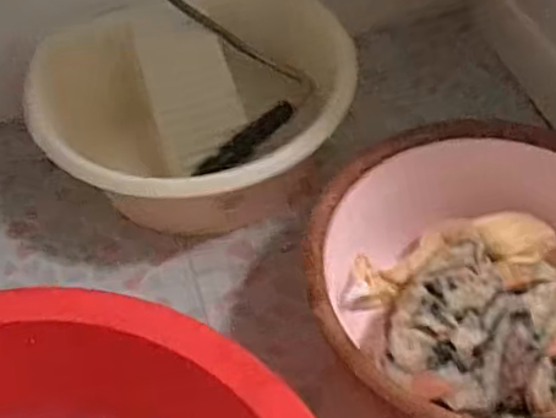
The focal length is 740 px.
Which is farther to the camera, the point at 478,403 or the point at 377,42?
the point at 377,42

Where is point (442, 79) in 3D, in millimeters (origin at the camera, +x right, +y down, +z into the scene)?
(261, -206, 1175)

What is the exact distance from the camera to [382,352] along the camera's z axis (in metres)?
0.855

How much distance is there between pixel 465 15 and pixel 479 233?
1.338ft

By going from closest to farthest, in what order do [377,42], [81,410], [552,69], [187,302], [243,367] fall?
[243,367] → [81,410] → [187,302] → [552,69] → [377,42]

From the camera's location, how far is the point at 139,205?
3.368ft

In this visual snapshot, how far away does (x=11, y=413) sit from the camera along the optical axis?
2.658 feet

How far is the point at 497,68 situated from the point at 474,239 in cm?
37.4

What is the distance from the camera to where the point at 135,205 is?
40.49 inches

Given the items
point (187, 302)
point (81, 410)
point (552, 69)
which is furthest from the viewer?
point (552, 69)

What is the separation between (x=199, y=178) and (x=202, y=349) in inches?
11.24

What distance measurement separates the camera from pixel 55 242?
1011 millimetres

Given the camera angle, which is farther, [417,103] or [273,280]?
[417,103]

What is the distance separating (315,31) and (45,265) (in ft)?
1.695

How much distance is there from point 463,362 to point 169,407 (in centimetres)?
32.6

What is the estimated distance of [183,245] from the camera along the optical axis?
101.5 cm

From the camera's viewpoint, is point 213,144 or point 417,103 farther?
point 417,103

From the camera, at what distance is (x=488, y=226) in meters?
0.905

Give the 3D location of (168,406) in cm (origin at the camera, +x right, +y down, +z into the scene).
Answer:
(-10.9, 19.5, 73.0)

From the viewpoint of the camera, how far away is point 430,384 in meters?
0.815

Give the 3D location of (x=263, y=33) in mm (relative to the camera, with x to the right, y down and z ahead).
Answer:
(-21, -266, 1120)

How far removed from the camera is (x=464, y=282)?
0.866 meters

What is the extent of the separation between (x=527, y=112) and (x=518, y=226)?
29.5cm
